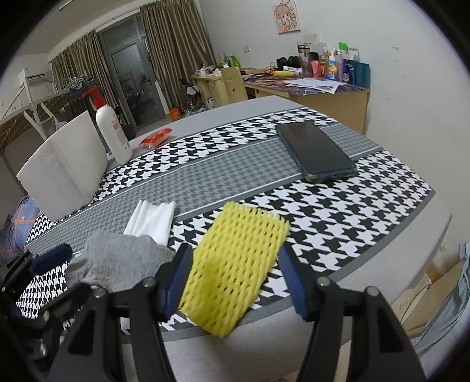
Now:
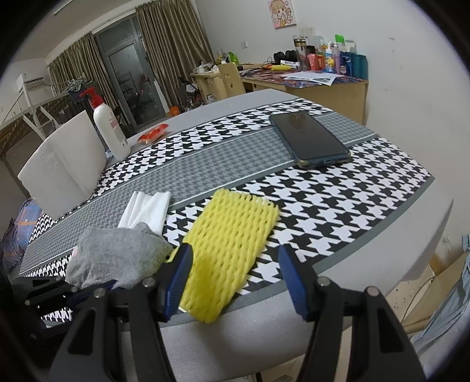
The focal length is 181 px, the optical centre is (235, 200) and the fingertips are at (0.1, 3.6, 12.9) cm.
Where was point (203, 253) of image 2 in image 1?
[215, 267]
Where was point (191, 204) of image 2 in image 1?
[198, 216]
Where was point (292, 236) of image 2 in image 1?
[301, 251]
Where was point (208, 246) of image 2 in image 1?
[220, 261]
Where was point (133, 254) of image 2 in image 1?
[142, 264]
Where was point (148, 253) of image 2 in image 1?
[156, 266]
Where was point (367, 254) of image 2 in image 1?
[372, 268]
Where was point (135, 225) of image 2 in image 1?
[141, 234]
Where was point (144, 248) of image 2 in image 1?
[153, 259]
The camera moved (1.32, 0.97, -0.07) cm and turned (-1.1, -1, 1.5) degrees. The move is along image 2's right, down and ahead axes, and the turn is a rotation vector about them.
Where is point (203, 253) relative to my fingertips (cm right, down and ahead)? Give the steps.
Same point in image 1: (215, 267)
Lens distortion: small
With the camera's turn undone = (215, 267) rotated by (1.1, 1, -1.5) degrees = (220, 263)
Parallax in x = 220 - 203 = 17 px
Pixels from centre = 220 - 235 = -15 px
Depth = (focal length · move right - pixels from centre · move ahead) / parallax = (181 · 1.32 - (-15) · (-0.07)) / 17 = (238.92 - 1.05) / 17 = 237.87 / 17 = 14.0 cm
Right of the camera ≈ -2.6 cm
Down from the camera ≈ 4.3 cm
From the fingertips = (right, down, depth) - fingertips = (-2.6, 4.3, 14.0) - (0.1, 3.6, 12.9) = (-2.7, 0.7, 1.1) cm
Would closing now pinch that exact spot? maybe
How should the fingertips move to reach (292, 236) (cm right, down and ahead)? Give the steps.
Same point in image 1: (301, 251)
Lens distortion: too large to triangulate
Depth by eye ≈ 14.6 cm
Right of the camera ≈ 4.8 cm
Down from the camera ≈ 3.1 cm
From the fingertips = (right, down, depth) - fingertips = (4.8, 3.1, 14.6) - (0.1, 3.6, 12.9) = (4.7, -0.5, 1.7) cm
Would closing now pinch that exact spot? no
